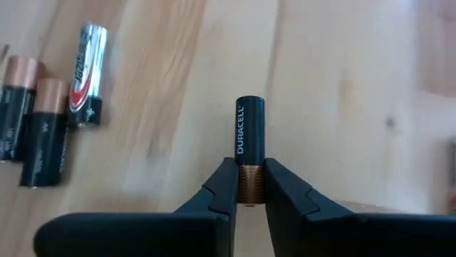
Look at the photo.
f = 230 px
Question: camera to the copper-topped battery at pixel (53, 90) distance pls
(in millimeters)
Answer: Seen from the camera, the copper-topped battery at pixel (53, 90) lies at a depth of 105 millimeters.

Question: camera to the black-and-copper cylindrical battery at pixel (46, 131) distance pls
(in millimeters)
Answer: Seen from the camera, the black-and-copper cylindrical battery at pixel (46, 131) lies at a depth of 100 millimeters.

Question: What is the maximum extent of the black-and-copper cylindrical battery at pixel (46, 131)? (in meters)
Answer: At full length, the black-and-copper cylindrical battery at pixel (46, 131) measures close to 0.048 meters.

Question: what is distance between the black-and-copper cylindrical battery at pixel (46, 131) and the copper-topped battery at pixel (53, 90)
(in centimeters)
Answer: The Euclidean distance from the black-and-copper cylindrical battery at pixel (46, 131) to the copper-topped battery at pixel (53, 90) measures 2.0 centimeters.

